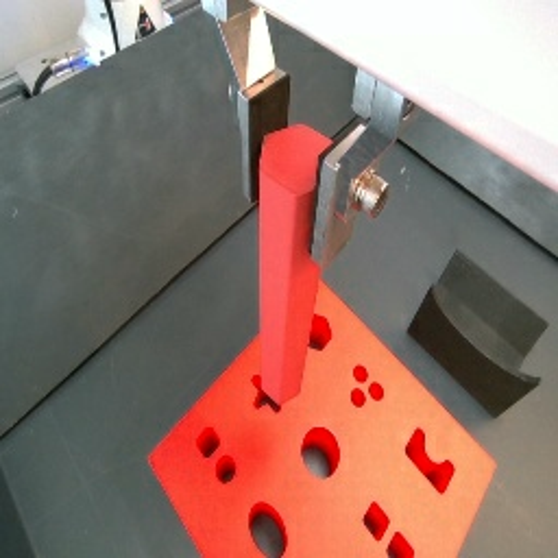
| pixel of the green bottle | Green bottle not visible |
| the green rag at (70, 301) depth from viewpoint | No green rag in this image |
| viewer distance to the spot at pixel (482, 238) | 50.3 cm |
| the spot at pixel (419, 225) z distance from camera | 51.2 cm |
| the red block at (328, 447) distance to camera | 34.5 cm |
